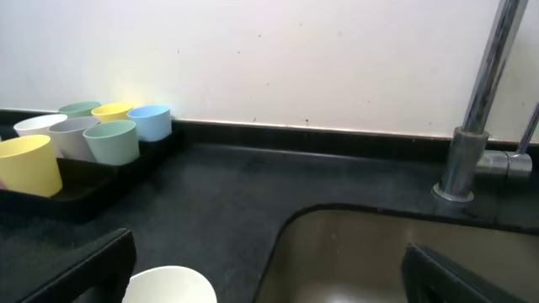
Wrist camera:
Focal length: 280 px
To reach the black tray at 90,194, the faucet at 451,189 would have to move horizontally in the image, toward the left.
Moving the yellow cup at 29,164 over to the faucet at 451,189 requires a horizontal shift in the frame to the right.
